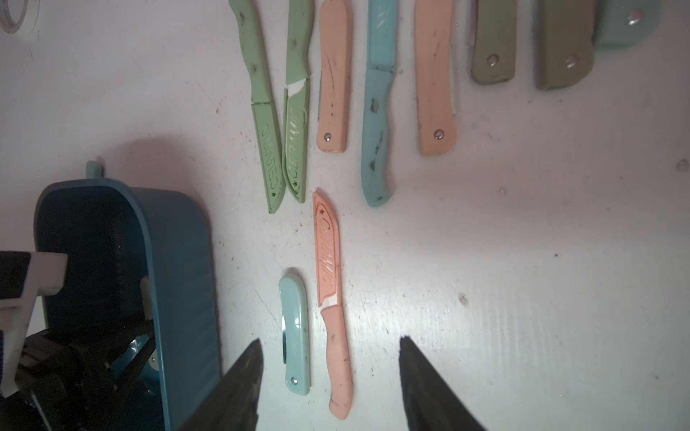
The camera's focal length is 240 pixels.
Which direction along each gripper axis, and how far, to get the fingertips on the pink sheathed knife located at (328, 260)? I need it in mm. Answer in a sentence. Using the gripper's own axes, the move from the fingertips to the pink sheathed knife located at (328, 260) is 7 mm left, 29 mm down and 96 mm forward.
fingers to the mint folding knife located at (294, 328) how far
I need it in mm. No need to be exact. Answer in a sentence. The distance separating the mint folding knife located at (294, 328) from the fingertips is 123 mm.
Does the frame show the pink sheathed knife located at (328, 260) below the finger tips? No.
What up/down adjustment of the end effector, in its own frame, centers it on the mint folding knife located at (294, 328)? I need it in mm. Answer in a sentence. The gripper's vertical error to the mint folding knife located at (294, 328), expressed in its own frame, is 85 mm down.
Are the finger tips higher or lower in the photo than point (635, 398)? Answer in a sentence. In the photo, the finger tips appear higher than point (635, 398).
